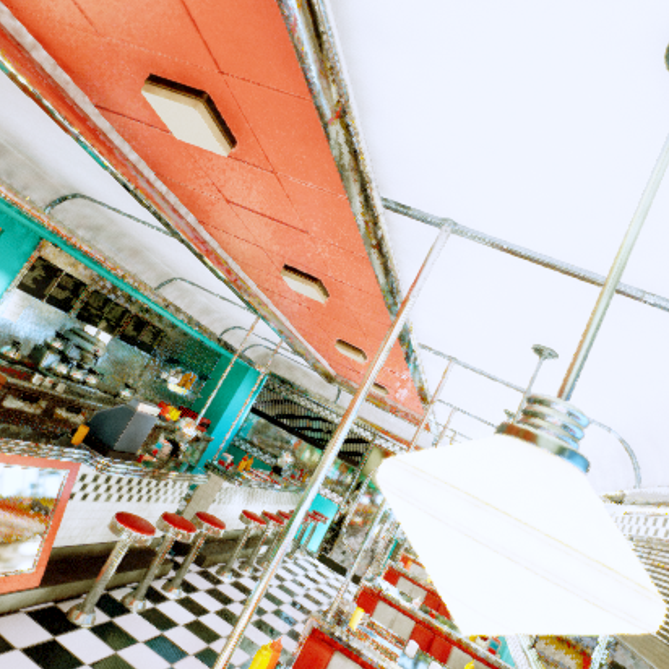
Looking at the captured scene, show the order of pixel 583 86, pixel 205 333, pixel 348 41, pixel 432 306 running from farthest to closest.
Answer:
pixel 205 333 > pixel 432 306 > pixel 348 41 > pixel 583 86

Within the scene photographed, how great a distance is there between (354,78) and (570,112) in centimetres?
64

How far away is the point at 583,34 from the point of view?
103cm

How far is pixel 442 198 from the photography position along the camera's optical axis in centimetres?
190

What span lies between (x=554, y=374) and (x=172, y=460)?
14.3 ft

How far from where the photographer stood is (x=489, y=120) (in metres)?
1.40

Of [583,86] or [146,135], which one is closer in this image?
[583,86]

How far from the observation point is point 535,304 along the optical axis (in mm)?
2314

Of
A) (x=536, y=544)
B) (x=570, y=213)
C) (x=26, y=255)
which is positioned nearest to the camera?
(x=536, y=544)

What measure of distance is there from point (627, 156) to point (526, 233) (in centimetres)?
56

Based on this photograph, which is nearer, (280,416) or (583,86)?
(583,86)

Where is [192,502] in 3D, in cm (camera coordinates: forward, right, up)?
(703, -186, -222)

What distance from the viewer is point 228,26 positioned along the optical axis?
1814mm

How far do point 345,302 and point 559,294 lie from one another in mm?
2483

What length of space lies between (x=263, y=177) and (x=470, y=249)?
4.20 feet

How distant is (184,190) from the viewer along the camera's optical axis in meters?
3.82

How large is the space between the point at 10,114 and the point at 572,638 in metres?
5.63

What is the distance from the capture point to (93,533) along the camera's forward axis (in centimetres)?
497

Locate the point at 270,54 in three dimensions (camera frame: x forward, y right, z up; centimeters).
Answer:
(183, -22, 99)

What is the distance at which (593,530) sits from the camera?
2.02ft

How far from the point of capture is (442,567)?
68cm

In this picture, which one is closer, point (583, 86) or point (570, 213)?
point (583, 86)

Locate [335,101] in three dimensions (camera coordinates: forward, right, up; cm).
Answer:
(152, 1, 69)
